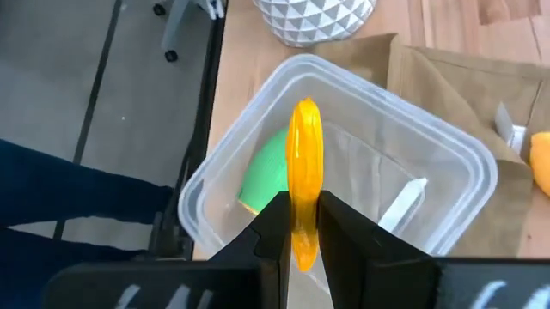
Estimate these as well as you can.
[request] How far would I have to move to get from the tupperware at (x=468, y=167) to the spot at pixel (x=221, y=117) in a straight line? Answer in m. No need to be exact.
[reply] 0.24 m
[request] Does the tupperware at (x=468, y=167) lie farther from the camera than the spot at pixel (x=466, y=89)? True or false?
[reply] false
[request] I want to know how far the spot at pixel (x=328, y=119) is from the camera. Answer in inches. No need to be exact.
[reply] 10 in
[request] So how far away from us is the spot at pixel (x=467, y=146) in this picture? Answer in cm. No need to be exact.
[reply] 16 cm
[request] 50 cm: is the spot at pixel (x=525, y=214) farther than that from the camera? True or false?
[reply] false
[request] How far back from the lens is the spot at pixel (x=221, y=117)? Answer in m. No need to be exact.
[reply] 0.32 m
